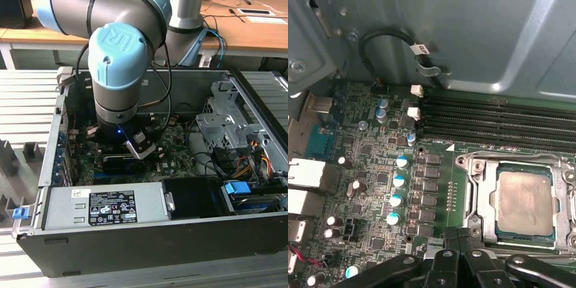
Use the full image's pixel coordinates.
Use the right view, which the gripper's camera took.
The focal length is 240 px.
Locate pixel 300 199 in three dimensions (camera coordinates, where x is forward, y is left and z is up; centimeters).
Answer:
(14.9, 8.1, -3.4)

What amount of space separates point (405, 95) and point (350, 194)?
9.1 cm

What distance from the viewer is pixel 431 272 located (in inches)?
3.74

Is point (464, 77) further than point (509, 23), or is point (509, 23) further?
point (464, 77)

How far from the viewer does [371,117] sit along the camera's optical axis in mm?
198

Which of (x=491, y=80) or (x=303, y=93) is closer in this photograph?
(x=303, y=93)

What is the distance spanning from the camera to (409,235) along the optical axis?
0.167m

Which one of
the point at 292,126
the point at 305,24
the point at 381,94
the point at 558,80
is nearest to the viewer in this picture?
the point at 305,24

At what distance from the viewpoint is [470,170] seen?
0.579 ft

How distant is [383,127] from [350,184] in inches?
1.99

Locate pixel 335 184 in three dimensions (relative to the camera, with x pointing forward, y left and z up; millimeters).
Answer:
(174, 70, -30)

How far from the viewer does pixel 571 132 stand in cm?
18.9

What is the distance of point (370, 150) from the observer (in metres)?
0.188

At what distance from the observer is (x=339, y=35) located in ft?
0.501

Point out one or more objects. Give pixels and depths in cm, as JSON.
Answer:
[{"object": "cpu cover", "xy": [490, 199], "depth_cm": 16.9}]

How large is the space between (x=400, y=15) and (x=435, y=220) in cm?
13.7

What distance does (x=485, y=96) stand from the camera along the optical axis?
0.669 ft

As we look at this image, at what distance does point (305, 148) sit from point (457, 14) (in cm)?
13.8
